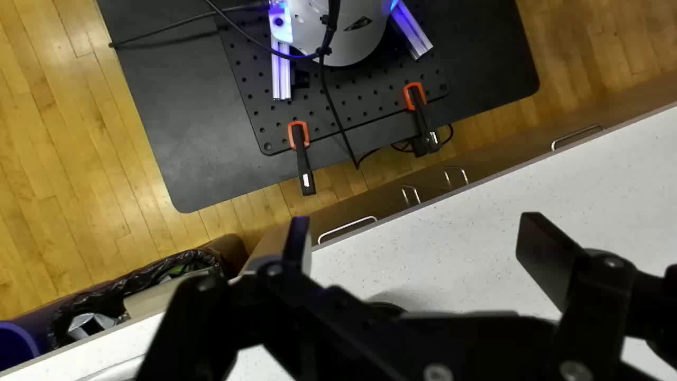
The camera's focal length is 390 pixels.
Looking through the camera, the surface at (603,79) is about 54.3 in away.
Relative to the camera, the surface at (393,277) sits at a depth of 20.9 in.
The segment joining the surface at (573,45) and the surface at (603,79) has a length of 6.6 in.
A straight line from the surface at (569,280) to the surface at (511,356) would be 2.2 in long.
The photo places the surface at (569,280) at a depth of 5.0 in.
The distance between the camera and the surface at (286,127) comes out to 21.6 in.
